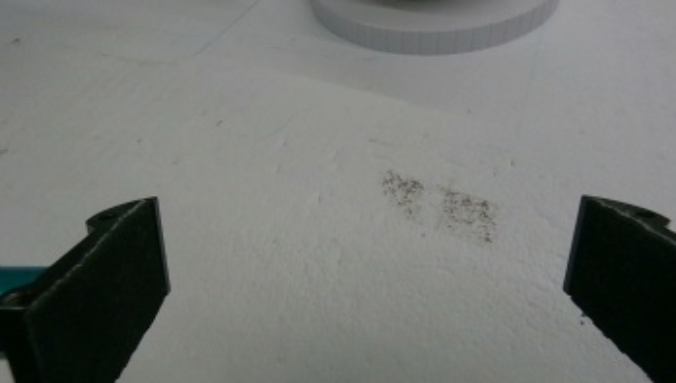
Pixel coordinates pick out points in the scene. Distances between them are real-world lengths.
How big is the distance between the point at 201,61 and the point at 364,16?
108 millimetres

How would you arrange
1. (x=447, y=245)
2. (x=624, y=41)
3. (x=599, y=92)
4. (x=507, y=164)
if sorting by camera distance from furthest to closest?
(x=624, y=41)
(x=599, y=92)
(x=507, y=164)
(x=447, y=245)

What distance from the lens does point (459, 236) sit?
17.0 centimetres

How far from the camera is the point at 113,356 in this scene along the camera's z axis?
71 millimetres

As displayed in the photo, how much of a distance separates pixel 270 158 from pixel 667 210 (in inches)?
6.63

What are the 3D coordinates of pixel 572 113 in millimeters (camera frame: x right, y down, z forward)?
(113, -38, 210)

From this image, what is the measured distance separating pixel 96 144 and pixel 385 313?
0.182 metres

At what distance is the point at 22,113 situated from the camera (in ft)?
0.827

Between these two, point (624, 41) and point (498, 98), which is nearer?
point (498, 98)

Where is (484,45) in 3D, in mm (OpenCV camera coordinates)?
(85, -85, 250)

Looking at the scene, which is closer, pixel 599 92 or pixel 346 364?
pixel 346 364

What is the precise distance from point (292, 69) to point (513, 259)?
0.166 meters

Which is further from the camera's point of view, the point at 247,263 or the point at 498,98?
the point at 498,98

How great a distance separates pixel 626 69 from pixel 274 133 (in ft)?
0.617

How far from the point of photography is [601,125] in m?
0.203

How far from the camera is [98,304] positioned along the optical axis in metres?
0.067

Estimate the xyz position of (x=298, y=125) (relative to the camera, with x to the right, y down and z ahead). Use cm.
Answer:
(-2.1, -3.5, 22.2)

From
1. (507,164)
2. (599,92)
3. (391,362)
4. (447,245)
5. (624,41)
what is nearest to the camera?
(391,362)

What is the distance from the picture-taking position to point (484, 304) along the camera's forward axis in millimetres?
151

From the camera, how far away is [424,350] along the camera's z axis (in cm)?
14.2

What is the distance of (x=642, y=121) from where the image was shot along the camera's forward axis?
7.97 inches

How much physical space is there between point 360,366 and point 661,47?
23.7 cm

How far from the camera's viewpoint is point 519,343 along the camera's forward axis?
14.1 centimetres
